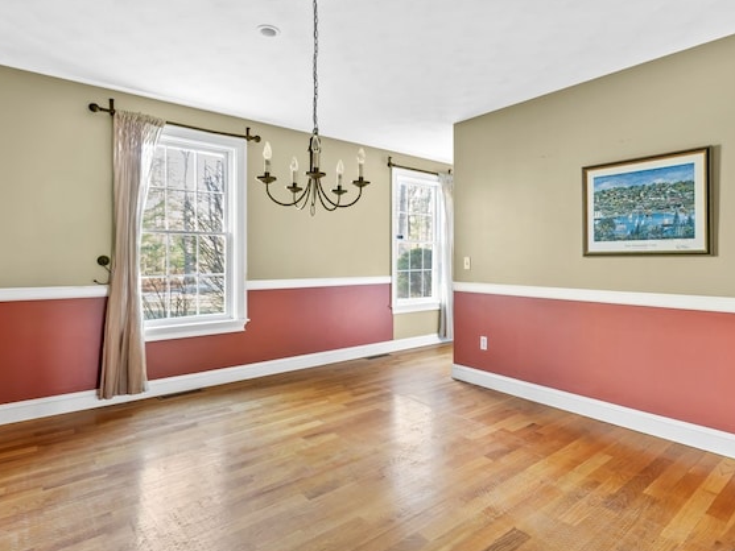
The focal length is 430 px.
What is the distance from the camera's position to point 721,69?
111 inches

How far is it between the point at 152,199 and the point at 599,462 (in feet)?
13.0

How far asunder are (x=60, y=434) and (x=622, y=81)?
15.6 feet

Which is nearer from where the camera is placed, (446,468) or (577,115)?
(446,468)

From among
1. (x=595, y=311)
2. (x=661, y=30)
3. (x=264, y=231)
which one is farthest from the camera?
(x=264, y=231)

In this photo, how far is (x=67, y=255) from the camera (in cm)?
330

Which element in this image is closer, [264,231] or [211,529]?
[211,529]

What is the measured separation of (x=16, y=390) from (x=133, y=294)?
1055 mm

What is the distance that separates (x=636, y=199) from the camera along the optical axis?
10.4 ft

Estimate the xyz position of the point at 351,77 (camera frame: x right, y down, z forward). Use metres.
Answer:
(-0.13, -1.54, 3.33)

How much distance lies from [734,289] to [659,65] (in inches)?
62.4

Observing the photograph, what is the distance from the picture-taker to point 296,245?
466cm

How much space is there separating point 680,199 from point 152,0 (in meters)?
3.47

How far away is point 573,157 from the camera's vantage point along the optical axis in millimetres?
3535

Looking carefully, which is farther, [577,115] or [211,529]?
[577,115]

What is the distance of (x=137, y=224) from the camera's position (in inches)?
138

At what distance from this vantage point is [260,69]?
317 cm

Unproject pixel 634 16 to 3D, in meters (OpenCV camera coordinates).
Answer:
(1.54, -1.50, 2.57)

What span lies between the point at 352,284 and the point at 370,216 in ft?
2.87

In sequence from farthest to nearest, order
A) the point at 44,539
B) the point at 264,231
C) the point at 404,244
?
the point at 404,244, the point at 264,231, the point at 44,539

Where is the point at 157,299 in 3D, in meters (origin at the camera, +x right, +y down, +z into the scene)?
(-1.92, 0.22, 3.82)

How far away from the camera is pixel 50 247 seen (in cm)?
322

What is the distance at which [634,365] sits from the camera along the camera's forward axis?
322 centimetres
